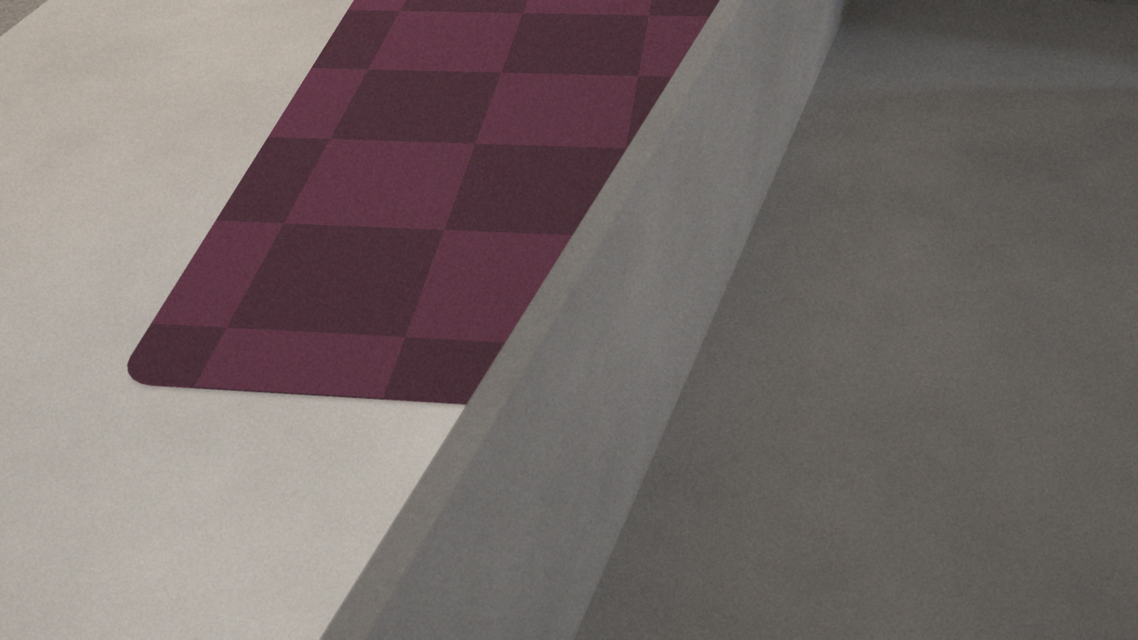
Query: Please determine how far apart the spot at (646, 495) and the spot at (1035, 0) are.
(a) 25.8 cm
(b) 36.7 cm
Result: a
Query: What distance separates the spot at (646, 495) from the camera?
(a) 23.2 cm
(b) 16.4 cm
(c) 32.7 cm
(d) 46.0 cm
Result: a
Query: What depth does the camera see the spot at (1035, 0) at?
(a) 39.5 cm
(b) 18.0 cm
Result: a
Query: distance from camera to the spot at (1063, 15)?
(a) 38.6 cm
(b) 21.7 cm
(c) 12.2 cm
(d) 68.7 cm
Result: a
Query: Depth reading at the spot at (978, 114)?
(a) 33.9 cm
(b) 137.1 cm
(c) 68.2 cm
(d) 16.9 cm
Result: a
